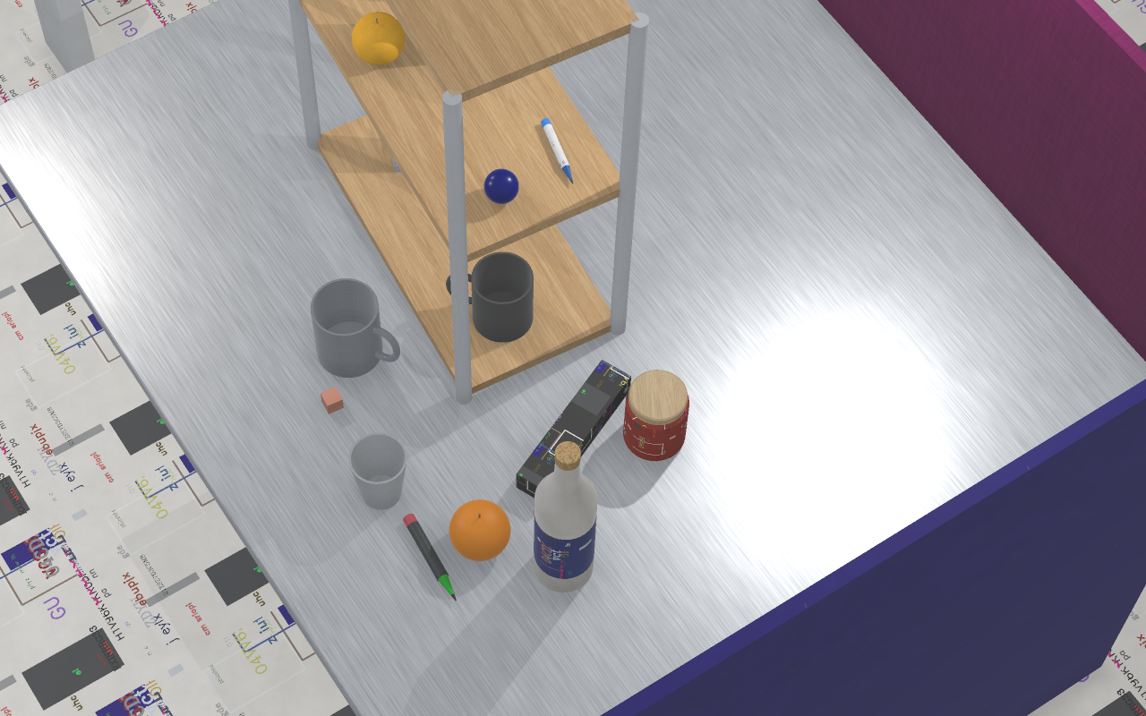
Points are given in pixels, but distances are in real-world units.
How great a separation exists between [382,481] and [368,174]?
0.477 metres

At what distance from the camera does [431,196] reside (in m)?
2.835

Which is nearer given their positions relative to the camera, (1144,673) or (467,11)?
(467,11)

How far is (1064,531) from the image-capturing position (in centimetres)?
297.0

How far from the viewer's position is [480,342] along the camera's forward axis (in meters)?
3.103

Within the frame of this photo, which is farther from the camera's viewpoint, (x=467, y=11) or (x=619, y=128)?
(x=619, y=128)

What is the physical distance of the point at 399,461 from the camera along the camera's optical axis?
9.719ft

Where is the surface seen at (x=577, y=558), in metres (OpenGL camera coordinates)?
(0.006, -0.246, -2.859)

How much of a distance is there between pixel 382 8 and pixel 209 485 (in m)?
0.654

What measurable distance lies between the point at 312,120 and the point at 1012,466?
111.9cm

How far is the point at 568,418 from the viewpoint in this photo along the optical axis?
9.909 ft

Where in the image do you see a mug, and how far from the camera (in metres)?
[501,296], 3.136 metres

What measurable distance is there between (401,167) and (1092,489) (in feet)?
3.102

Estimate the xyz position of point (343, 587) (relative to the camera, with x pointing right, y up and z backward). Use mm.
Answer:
(-290, -290, -2933)

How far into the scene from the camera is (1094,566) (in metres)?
3.206

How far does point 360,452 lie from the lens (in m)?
2.952

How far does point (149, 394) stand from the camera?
3077mm

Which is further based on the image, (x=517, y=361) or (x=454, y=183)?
(x=517, y=361)

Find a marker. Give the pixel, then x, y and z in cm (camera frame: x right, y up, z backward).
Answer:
(428, 552), at (-18.3, -24.6, -294.3)
